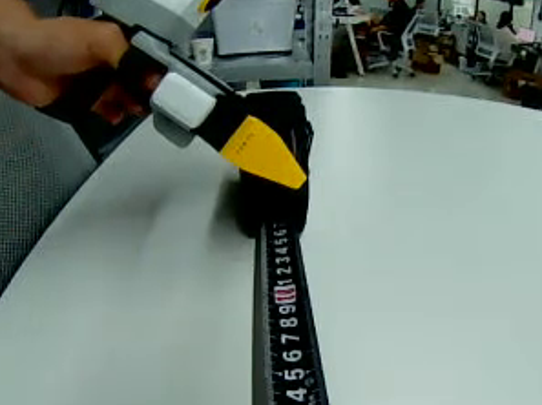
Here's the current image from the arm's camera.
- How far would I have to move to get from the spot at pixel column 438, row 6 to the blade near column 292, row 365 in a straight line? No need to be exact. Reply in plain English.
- In the real scene, the spot at pixel column 438, row 6 and the blade near column 292, row 365 are separated by 618 cm, point to point.
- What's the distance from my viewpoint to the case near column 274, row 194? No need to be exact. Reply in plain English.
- Looking through the camera, the case near column 274, row 194 is about 24 cm away.
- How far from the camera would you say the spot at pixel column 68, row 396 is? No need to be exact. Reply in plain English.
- The z-distance from the camera to the spot at pixel column 68, row 396 is 16 cm.
